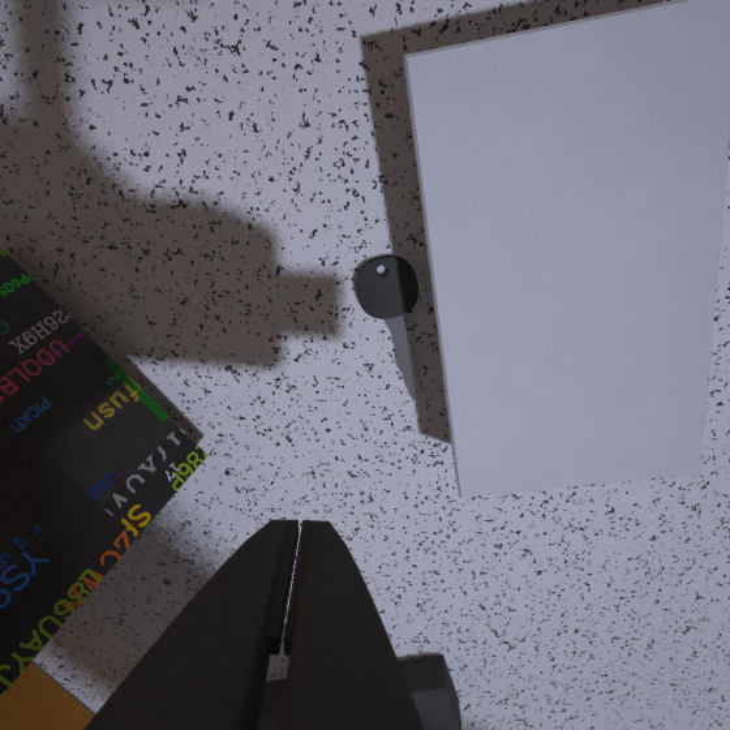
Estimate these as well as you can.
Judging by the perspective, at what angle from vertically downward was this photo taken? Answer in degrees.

24

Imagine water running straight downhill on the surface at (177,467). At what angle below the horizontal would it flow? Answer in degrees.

62

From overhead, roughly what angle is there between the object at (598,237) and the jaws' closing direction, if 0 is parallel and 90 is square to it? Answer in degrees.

79

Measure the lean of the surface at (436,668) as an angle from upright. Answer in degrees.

0

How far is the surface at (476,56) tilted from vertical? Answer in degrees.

90

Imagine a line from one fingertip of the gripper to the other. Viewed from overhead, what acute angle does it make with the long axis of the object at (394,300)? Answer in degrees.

74

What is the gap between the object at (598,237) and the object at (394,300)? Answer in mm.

4

